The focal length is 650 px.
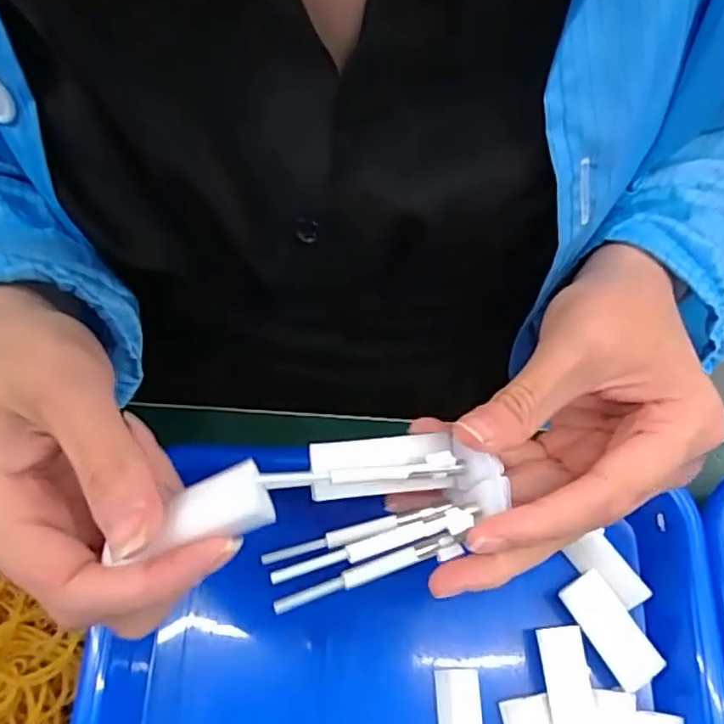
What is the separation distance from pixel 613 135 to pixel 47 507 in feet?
0.68

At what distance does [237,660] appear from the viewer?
26.8cm

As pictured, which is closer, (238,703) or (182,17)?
(182,17)

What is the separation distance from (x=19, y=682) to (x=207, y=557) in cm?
14.8

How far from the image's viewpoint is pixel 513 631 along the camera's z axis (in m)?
0.26

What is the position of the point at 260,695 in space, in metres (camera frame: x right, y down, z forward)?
(-0.043, 0.142, 0.265)

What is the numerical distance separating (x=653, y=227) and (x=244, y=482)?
188mm

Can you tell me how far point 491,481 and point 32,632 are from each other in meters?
0.21

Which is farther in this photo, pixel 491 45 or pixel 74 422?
pixel 491 45

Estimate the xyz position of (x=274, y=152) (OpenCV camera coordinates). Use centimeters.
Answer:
(-3.0, -7.0, 22.5)

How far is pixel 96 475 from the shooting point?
0.567 ft

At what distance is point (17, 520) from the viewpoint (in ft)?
0.56

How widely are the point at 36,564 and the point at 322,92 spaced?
164 mm

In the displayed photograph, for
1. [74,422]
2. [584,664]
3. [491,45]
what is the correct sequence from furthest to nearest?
[584,664]
[491,45]
[74,422]

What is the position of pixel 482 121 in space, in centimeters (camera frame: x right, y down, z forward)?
(3.8, -7.5, 20.9)

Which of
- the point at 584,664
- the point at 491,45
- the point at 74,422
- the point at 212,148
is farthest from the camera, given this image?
the point at 584,664

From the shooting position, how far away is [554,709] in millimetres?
245

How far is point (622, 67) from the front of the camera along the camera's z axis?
0.669ft

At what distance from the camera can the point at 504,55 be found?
0.20m

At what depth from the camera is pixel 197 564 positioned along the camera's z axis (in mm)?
171

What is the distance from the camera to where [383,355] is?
1.079 ft

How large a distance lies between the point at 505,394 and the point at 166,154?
13.9 cm

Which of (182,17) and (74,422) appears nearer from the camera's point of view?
(74,422)
